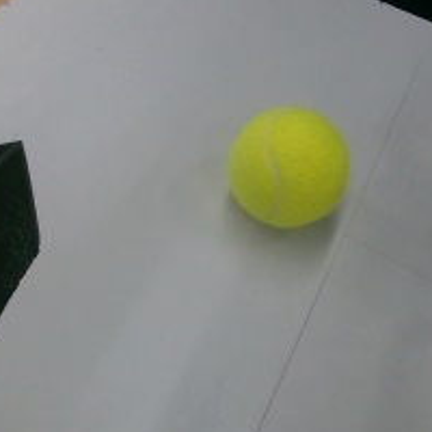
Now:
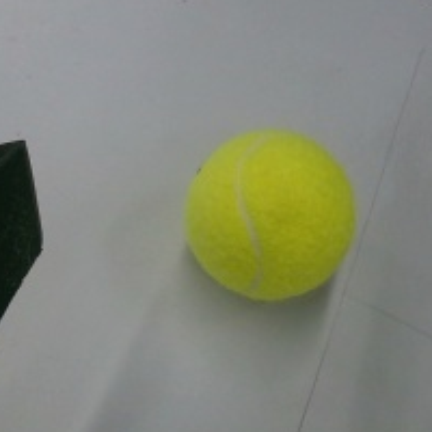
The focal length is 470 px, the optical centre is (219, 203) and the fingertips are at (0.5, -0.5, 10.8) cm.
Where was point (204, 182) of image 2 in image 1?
[241, 138]
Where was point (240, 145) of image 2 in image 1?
[267, 114]
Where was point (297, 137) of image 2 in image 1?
[307, 110]
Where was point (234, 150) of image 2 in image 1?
[263, 116]
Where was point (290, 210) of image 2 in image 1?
[300, 154]
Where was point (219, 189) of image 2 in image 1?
[252, 140]
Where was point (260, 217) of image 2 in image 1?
[279, 157]
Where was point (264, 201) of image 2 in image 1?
[282, 147]
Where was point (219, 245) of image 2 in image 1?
[250, 179]
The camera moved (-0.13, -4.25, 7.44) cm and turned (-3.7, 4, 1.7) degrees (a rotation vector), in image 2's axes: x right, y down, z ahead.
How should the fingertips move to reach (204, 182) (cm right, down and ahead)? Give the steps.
In image 1: (241, 138)
Lens distortion: small
Corrected for the turn = (241, 138) rotated by (3.7, -4, -1.7) degrees = (206, 107)
Shift in y = 107 − 182 = -75 px
Pixels from centre = 107 − 203 = -96 px
Depth = (focal length × move down − pixels from centre × move ahead) / shift = (470 × (-4.25) − (-96) × 7.44) / (-75) = (-1997.5 − (-714.24)) / (-75) = -1283.26 / (-75) = 17.1 cm
Right of the camera = (x − centre x) × depth / focal length = (204 − 219) × 17.1 / 470 = -0.5 cm
Down from the camera = (y − centre y) × depth / focal length = (182 − 203) × 17.1 / 470 = -0.8 cm
Offset = (right, down, depth) − fingertips = (-0.5, -0.8, 17.1) − (0.5, -0.5, 10.8) = (-1.0, -0.3, 6.3) cm
Between the fingers? no
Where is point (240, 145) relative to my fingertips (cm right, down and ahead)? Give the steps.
In image 1: (267, 114)
Lens distortion: small
Corrected for the turn = (267, 114) rotated by (3.7, -4, -1.7) degrees = (231, 82)
Shift in y = 82 − 145 = -63 px
Pixels from centre = 82 − 203 = -121 px
Depth = (focal length × move down − pixels from centre × move ahead) / shift = (470 × (-4.25) − (-121) × 7.44) / (-63) = (-1997.5 − (-900.24)) / (-63) = -1097.26 / (-63) = 17.4 cm
Right of the camera = (x − centre x) × depth / focal length = (240 − 219) × 17.4 / 470 = 0.8 cm
Down from the camera = (y − centre y) × depth / focal length = (145 − 203) × 17.4 / 470 = -2.1 cm
Offset = (right, down, depth) − fingertips = (0.8, -2.1, 17.4) − (0.5, -0.5, 10.8) = (0.3, -1.6, 6.6) cm
Between the fingers? no
